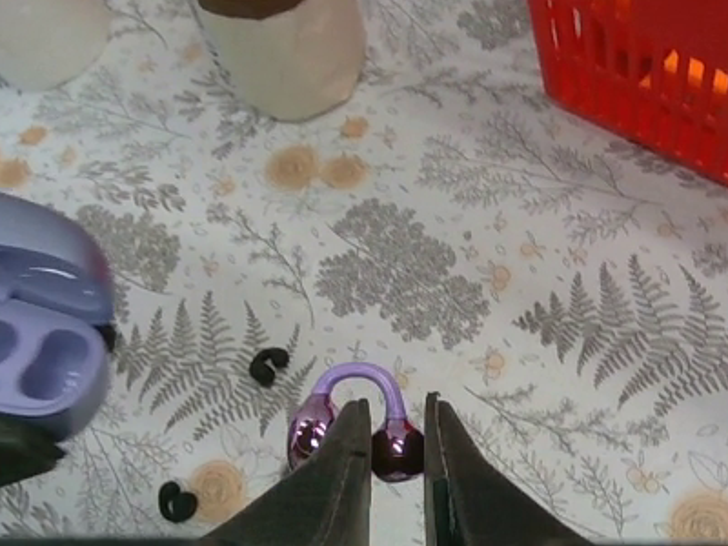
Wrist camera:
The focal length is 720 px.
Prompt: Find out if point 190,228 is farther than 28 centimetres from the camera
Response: Yes

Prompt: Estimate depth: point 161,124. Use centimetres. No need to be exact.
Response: 59 centimetres

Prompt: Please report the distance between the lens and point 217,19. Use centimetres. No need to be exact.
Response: 48 centimetres

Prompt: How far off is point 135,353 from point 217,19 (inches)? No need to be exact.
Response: 9 inches

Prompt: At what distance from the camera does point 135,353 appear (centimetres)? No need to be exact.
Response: 50 centimetres

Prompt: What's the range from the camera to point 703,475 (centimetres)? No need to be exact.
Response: 38 centimetres

